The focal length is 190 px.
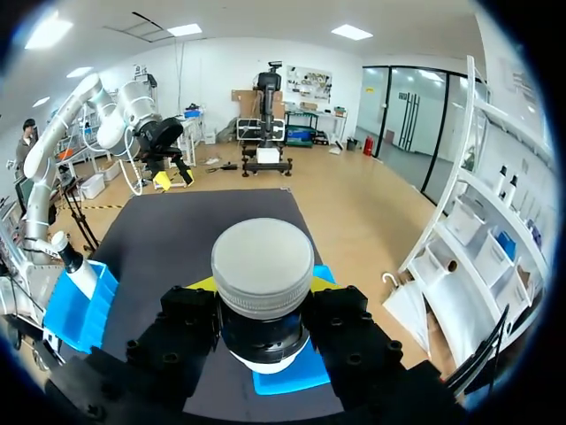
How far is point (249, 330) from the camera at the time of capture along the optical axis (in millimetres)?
76

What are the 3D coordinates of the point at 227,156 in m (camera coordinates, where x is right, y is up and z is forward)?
(-0.776, 0.882, 3.093)

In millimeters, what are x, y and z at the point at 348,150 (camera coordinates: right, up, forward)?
(1735, 1320, 3935)

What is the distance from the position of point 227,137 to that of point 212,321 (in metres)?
4.12

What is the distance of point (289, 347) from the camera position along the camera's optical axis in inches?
3.32

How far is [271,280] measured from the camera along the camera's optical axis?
59 mm

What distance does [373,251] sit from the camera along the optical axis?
1524 mm

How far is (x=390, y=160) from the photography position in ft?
11.03

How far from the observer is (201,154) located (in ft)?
10.36

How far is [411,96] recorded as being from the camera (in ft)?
7.78

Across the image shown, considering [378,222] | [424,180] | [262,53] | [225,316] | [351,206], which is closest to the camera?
[225,316]

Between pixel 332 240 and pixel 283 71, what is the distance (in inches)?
145.70

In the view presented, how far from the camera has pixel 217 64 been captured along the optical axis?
2962 millimetres

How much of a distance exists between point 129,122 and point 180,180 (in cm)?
218.1

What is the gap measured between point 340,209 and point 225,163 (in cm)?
186.6

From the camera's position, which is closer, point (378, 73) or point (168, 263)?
point (168, 263)

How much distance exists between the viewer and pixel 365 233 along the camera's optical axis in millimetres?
1735

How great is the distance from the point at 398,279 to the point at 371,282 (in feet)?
0.92

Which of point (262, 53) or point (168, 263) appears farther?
point (262, 53)

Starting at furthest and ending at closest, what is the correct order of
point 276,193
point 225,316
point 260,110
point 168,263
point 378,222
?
point 260,110 > point 378,222 > point 276,193 > point 168,263 > point 225,316

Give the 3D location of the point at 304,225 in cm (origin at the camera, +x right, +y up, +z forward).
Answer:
(10.0, -5.7, 58.3)

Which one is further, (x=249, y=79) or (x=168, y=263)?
(x=249, y=79)

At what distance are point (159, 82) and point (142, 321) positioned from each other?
14.893ft
